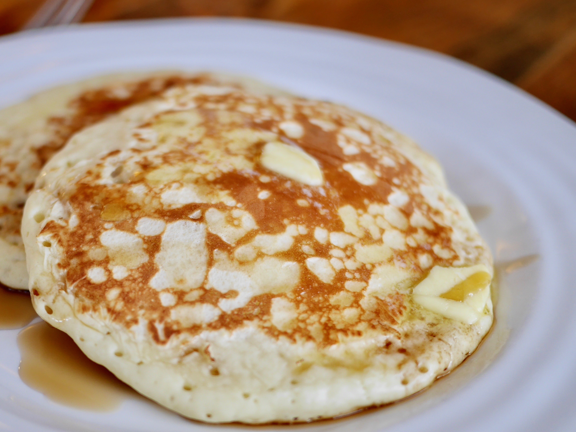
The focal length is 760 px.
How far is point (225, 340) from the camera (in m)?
0.19
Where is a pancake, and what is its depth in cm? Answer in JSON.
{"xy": [257, 257], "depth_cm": 20.5}
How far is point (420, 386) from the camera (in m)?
0.20
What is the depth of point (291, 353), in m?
0.19
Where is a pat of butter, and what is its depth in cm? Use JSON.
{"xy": [447, 285], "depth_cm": 21.3}
